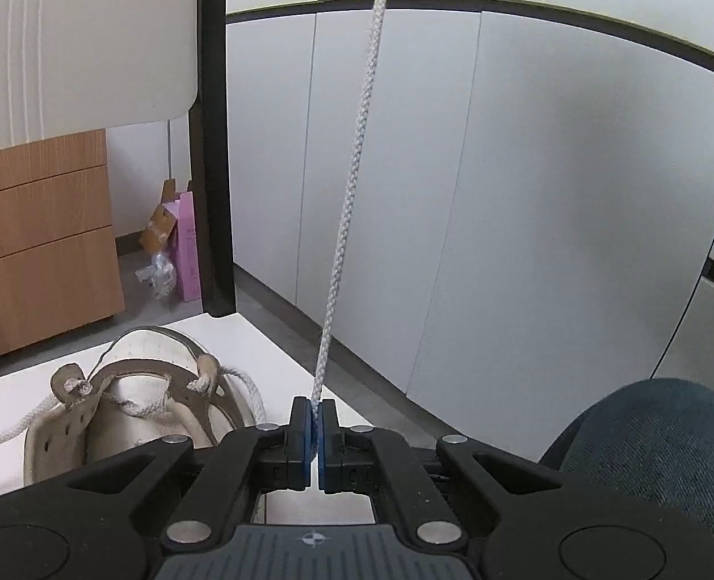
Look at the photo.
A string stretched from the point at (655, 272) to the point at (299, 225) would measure 70 cm.
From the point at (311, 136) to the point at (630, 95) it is 59 cm.
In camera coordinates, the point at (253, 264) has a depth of 110 cm.
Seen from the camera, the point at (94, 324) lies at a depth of 97 cm.
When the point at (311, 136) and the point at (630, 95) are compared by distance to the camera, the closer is the point at (630, 95).
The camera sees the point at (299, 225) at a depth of 92 cm.
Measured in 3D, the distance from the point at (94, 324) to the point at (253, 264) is 47 cm.
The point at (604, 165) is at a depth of 44 cm.
